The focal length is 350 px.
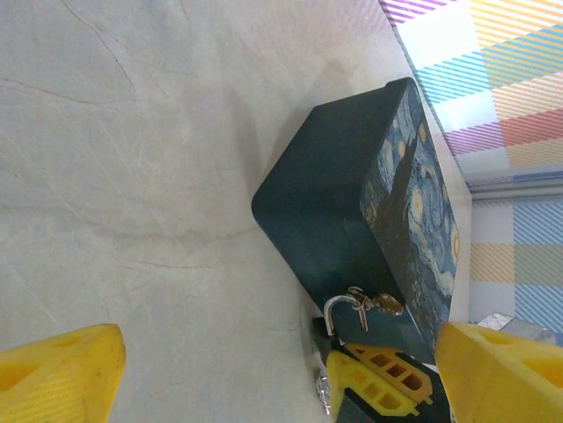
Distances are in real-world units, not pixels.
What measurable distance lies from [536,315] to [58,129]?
840 millimetres

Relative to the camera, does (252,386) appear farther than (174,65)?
Yes

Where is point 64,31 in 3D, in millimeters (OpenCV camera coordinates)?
(-83, -71, 135)

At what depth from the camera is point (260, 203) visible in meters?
0.209

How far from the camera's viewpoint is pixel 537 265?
2.305 ft

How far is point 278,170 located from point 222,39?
0.084 metres

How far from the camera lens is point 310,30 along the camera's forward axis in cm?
27.6

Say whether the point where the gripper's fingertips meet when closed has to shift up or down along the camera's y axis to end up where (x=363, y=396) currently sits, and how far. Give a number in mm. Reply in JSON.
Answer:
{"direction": "down", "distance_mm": 67}

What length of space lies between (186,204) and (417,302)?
0.503 ft

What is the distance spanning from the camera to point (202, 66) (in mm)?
188

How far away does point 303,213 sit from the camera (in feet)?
0.615

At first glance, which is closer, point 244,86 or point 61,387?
point 61,387

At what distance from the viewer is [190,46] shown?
0.183 metres

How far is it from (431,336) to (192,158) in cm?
19.5

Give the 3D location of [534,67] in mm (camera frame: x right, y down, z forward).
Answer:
(358, -201, 474)

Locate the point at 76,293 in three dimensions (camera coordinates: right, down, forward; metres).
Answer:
(-0.078, 0.032, 0.134)

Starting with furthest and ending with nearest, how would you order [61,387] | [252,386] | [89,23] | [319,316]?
[319,316], [252,386], [89,23], [61,387]

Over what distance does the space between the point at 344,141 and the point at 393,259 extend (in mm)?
74

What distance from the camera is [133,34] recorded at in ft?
0.516

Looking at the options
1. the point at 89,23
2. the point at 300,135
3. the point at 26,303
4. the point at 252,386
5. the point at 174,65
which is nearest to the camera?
the point at 26,303

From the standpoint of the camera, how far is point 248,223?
0.211 metres

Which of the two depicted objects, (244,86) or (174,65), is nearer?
(174,65)

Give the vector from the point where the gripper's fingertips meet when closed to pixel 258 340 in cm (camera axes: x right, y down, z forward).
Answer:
(-1.2, 4.3, 11.9)

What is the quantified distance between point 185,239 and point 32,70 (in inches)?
3.63

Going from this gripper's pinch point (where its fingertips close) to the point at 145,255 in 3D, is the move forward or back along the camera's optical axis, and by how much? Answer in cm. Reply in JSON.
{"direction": "forward", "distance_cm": 6.4}

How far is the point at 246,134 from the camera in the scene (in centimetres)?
21.3

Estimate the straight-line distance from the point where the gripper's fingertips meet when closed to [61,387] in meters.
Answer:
0.050
